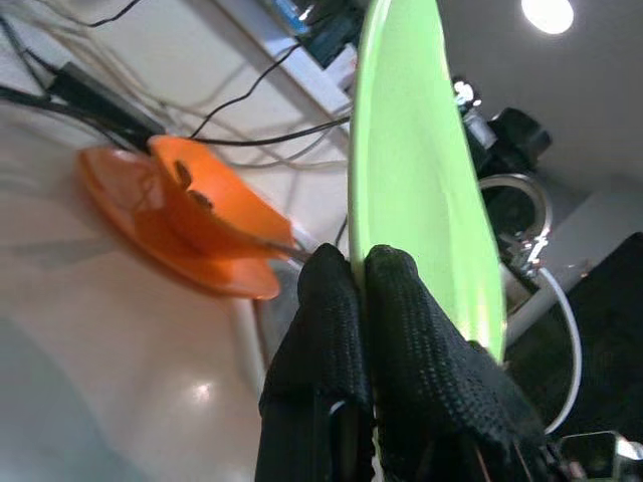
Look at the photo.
- In terms of distance to the camera, which is greater: the spot at pixel [320, 47] or the spot at pixel [421, 304]?
= spot at pixel [320, 47]
- nearer the camera? the spot at pixel [451, 157] or the spot at pixel [6, 102]
= spot at pixel [451, 157]
- What distance separates the spot at pixel [111, 192] from the camera? Give it in inches.
= 14.1
- Tell me the distance from the camera to the spot at pixel [44, 229]. Give it in inches.
= 10.7
- Tell me the distance from the camera to the spot at pixel [462, 145]. Give it in inches.
= 8.7
- Please compute the straight-line distance between the spot at pixel [421, 304] and the spot at pixel [6, 102]. Give it in inches.
= 17.3
- I'd like to know the distance between the spot at pixel [44, 229] and the spot at pixel [462, 145]. Give it in inches.
= 10.7
